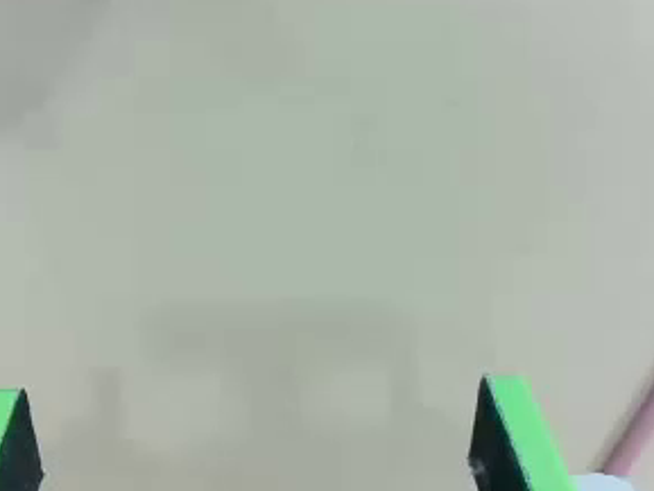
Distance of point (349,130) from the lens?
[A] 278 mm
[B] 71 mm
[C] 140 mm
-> A
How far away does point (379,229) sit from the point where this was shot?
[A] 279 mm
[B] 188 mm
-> A
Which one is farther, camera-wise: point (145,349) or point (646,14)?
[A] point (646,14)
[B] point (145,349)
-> A
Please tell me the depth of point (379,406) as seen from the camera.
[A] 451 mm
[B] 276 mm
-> B
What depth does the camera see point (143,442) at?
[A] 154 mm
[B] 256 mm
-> B
